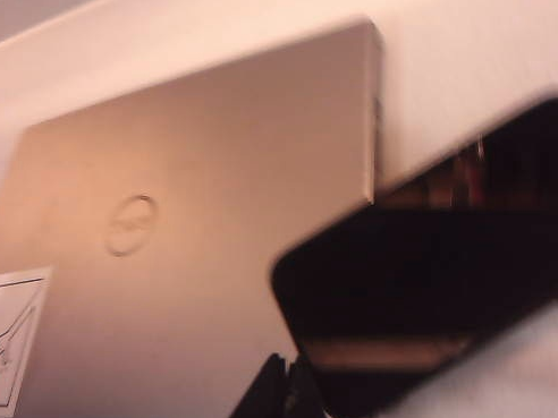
Question: If the laptop is handed over to where the black phone sits, which way does it travel in the image, right or left? Return JSON.
Answer: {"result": "right"}

Question: If a scanner swept across the photo starting from its left edge, which would it reach first, the black phone or the laptop? Return JSON.
Answer: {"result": "the laptop"}

Question: If someone said the black phone is farther from the camera than the laptop, would they be wrong or right? Return JSON.
Answer: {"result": "wrong"}

